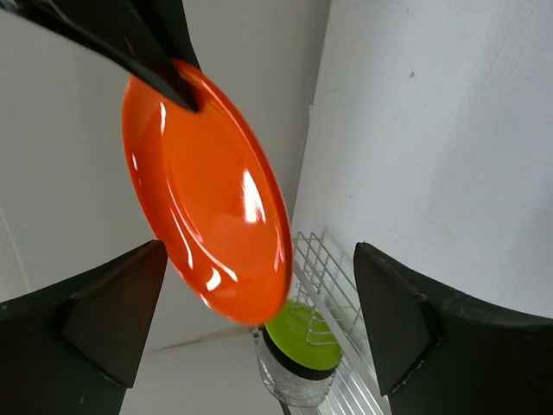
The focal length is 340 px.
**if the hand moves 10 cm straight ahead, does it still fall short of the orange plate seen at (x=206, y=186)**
Nope

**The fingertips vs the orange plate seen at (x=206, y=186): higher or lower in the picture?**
In the picture, the fingertips appear lower than the orange plate seen at (x=206, y=186).

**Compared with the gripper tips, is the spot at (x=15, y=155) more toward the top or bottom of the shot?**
The spot at (x=15, y=155) is nearer the top of the shot than the gripper tips.

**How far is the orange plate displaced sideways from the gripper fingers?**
With respect to the gripper tips, the lateral displacement of the orange plate is 3.4 cm left.

